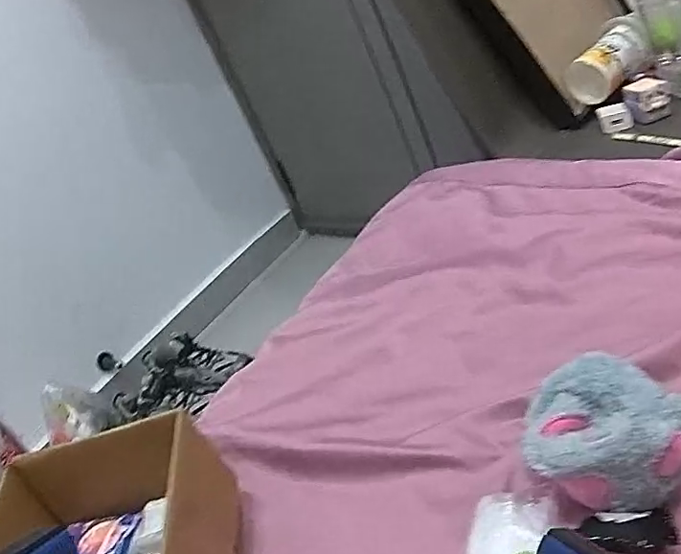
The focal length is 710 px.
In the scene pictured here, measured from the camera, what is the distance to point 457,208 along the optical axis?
693 millimetres

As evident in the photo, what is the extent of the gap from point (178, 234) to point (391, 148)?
0.54 metres

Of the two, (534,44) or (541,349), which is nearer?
(541,349)

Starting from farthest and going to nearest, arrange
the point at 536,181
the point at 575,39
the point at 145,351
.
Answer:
1. the point at 145,351
2. the point at 575,39
3. the point at 536,181

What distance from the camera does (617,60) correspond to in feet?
2.79

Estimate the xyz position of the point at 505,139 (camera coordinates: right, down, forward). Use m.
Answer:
(0.201, -0.170, 0.851)

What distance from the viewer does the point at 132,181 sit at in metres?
1.57

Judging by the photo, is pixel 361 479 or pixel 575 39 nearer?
pixel 361 479

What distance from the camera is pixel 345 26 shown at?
56.37 inches

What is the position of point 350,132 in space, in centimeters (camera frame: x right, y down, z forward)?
(2.4, -33.2, 162.7)

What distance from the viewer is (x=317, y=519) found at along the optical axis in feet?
1.51

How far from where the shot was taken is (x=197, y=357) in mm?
1411

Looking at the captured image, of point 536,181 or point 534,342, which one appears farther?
point 536,181

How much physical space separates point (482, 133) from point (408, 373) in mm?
404

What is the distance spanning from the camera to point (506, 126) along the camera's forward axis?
86.0 centimetres

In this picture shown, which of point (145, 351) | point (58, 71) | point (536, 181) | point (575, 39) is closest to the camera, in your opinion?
point (536, 181)

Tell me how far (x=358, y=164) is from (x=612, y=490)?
139.1 centimetres

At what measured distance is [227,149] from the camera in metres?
1.76

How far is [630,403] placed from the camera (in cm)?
33.9

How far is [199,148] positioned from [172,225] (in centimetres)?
20.2

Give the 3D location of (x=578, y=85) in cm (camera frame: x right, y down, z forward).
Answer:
(30.4, -24.9, 86.1)

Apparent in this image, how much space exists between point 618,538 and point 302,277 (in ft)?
4.79

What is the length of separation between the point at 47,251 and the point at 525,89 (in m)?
1.03
